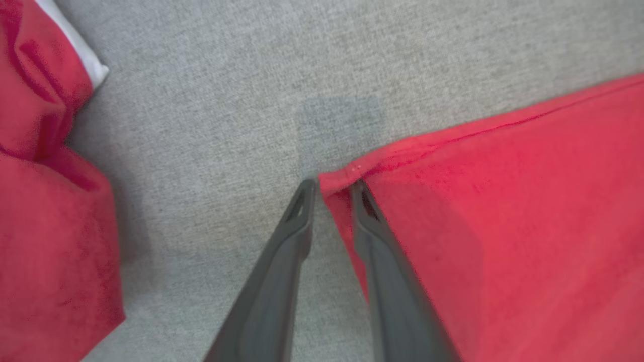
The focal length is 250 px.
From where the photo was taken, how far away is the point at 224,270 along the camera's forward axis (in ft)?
0.374

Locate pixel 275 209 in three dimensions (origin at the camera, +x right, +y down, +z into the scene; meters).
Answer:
(-0.020, 0.016, 0.106)

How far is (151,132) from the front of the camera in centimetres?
10.7

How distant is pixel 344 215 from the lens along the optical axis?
0.331 feet

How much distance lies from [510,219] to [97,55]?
188mm

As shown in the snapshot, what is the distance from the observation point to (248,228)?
0.109 m

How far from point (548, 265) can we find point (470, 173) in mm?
49

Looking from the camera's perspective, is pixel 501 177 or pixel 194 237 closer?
pixel 501 177

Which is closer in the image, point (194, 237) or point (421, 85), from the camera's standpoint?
point (421, 85)

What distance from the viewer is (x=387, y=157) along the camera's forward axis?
0.312 ft

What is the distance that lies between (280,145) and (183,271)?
3.07 inches

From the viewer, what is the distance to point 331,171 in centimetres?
10.1

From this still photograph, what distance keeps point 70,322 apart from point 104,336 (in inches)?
0.54

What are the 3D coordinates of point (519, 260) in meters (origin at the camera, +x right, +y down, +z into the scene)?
(0.078, 0.034, 0.094)

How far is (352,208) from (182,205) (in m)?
0.079

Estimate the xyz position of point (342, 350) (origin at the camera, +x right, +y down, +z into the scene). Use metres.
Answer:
(0.010, 0.085, 0.116)

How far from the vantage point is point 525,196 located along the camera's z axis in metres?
0.090

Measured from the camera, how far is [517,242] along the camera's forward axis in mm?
93

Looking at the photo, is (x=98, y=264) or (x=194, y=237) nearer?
(x=98, y=264)

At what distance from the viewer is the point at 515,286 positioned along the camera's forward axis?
9.5 centimetres

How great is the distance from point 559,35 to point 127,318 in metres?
0.234
